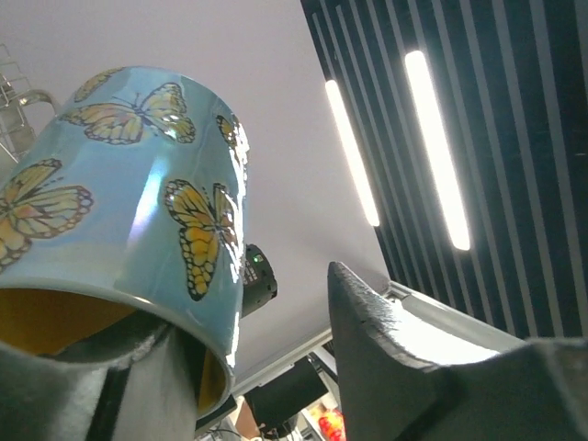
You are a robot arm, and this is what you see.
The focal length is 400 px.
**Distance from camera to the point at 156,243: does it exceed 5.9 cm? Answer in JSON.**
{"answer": true}

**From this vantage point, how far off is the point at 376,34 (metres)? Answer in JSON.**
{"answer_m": 2.310}

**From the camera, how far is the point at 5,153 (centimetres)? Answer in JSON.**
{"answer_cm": 36.1}

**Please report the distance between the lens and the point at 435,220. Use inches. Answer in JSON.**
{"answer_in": 102.3}

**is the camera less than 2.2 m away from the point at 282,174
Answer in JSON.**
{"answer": true}

